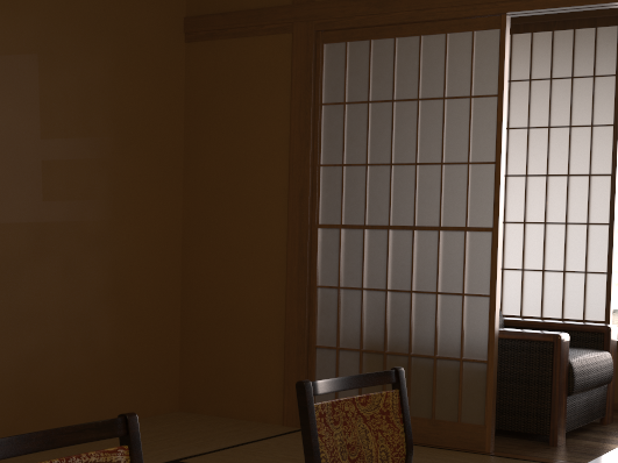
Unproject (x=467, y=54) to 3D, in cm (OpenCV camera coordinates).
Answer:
(129, -144, 844)

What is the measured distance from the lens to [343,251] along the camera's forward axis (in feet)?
29.0

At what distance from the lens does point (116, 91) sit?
5121 millimetres

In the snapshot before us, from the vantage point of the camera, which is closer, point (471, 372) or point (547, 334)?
point (547, 334)

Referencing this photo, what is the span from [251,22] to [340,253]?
1250mm

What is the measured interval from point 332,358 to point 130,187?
3.96 m

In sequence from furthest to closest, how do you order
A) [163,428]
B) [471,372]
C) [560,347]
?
[471,372] > [163,428] > [560,347]

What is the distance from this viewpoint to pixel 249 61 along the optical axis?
529 centimetres

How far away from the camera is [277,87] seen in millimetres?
5188

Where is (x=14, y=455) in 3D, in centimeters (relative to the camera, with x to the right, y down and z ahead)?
(-55, 42, 194)

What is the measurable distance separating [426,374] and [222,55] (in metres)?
3.31

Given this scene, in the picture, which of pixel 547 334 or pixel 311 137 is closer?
pixel 547 334

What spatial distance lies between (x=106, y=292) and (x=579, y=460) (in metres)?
2.37

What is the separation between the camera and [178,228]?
216 inches

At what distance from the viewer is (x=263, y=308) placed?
5.21 m

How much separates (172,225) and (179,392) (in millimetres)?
889

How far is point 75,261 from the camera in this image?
4.90 meters

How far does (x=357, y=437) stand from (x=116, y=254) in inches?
98.5

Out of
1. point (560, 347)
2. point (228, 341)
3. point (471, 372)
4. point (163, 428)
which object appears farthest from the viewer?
point (471, 372)

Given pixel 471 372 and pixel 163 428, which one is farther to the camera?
pixel 471 372

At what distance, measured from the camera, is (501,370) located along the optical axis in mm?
4847

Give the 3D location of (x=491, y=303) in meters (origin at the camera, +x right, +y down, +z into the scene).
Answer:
(0.81, 0.32, 4.53)

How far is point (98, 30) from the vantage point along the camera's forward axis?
502 centimetres
